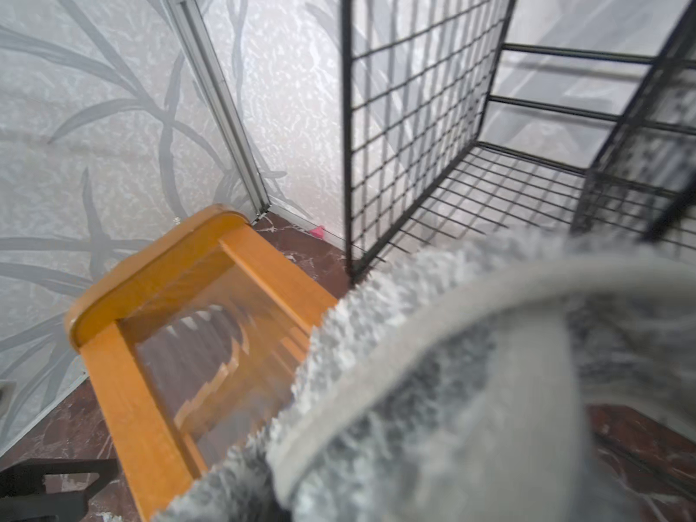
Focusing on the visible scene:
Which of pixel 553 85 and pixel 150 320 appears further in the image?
pixel 553 85

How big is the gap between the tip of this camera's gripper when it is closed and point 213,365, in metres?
0.067

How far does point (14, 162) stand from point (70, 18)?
18.2 cm

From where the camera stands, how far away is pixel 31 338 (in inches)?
16.53

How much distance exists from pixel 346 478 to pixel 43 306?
1.949 ft

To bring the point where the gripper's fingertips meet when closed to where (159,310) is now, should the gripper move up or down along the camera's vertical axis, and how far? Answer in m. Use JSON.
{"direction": "up", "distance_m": 0.026}

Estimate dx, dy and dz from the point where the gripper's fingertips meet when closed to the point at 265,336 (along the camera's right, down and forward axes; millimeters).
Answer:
(-32, -17, 43)

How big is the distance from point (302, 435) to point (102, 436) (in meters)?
0.511

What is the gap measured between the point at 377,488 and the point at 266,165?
0.583m

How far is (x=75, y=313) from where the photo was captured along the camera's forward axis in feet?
0.444

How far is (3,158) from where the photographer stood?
1.076 ft

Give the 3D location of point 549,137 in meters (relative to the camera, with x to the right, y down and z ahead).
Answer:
(0.174, -0.100, 0.272)

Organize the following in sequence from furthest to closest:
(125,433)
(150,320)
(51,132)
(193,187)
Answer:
(193,187) > (51,132) > (150,320) > (125,433)

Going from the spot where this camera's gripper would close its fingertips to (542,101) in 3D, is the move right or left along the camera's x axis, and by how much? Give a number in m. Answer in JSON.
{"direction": "right", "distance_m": 0.167}

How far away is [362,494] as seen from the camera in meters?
0.060

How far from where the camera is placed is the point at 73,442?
38.8 centimetres

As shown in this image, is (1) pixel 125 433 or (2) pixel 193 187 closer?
(1) pixel 125 433

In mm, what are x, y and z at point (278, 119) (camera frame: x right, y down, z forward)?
(-115, -213, 467)

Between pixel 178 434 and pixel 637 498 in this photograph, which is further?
pixel 637 498

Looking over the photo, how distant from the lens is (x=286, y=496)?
0.060 metres

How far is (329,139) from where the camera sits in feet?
1.420

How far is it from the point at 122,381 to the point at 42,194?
42.5 centimetres

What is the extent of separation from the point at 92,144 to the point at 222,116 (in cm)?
19.8

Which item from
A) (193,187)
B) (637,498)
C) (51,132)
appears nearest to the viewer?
(637,498)

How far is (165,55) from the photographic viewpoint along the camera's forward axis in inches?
16.68

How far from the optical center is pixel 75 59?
34.8cm

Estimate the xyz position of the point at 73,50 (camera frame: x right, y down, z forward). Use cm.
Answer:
(-34.8, -25.0, 34.4)
